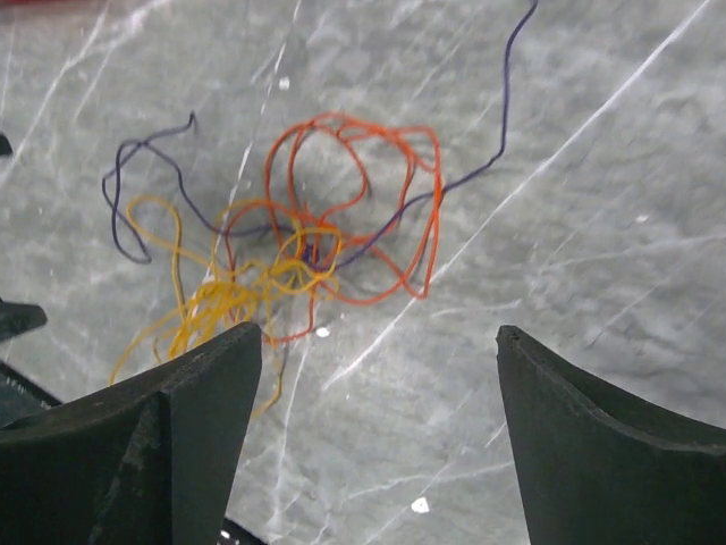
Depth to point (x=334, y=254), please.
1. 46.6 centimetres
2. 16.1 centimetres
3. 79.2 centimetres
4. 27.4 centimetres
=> 4
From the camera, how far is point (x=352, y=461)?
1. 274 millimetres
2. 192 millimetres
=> 1
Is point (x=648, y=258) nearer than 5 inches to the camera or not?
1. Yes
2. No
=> 2
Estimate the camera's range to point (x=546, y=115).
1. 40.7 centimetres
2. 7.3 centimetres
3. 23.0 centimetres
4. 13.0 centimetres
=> 3
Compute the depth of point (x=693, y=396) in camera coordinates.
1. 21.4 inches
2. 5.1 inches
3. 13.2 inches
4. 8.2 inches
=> 4
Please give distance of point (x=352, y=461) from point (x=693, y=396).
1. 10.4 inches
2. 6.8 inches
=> 2
